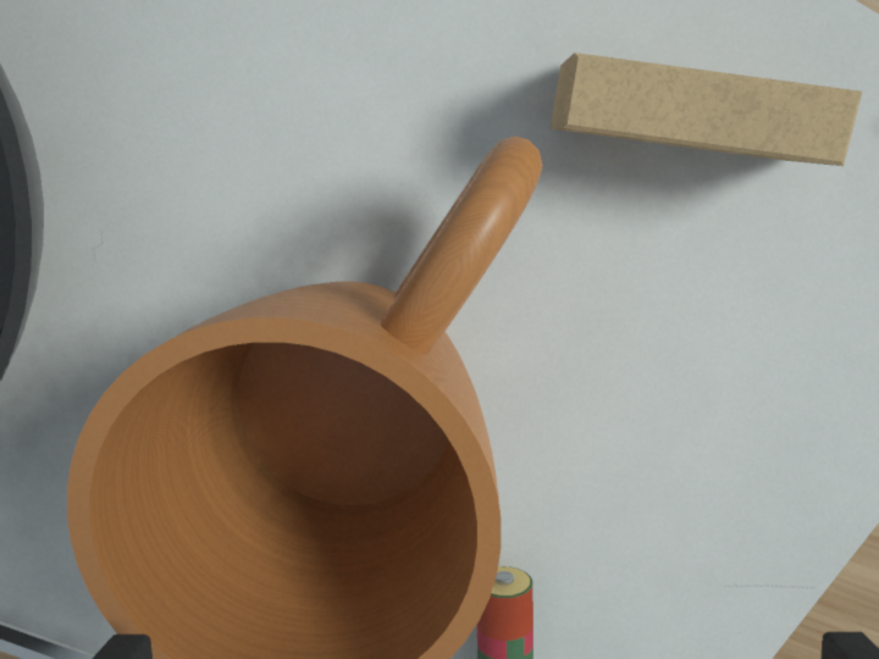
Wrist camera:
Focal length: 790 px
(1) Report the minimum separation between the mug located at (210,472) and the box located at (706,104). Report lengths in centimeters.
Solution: 0.8
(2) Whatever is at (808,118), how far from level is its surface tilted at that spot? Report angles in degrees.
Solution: 0
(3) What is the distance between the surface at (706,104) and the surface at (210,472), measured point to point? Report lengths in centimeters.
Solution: 12.8
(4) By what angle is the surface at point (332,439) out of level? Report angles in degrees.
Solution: 0
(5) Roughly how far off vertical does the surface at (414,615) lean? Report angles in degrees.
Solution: 3
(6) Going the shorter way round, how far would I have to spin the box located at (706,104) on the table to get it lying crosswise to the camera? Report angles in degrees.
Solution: 8
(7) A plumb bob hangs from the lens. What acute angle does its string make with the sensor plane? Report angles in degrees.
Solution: 76
